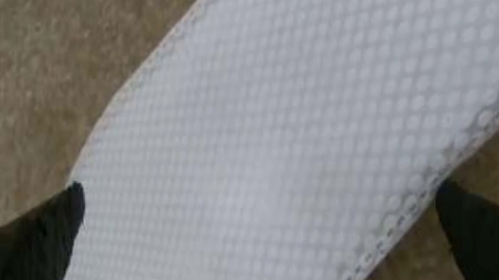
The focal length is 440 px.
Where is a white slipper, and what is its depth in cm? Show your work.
Pixel: (351, 120)
Endpoints: (195, 3), (420, 216)
Apparent size = sqrt((420 - 195)**2 + (216 - 3)**2) = 310 px
Real size ~ 10.0 cm
Distance from the camera = focal length * real size / apparent size = 440 * 10.0 / 310 = 14.2 cm
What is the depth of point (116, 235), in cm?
18.1
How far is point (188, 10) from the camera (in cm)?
17.5
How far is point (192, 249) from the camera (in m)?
0.161
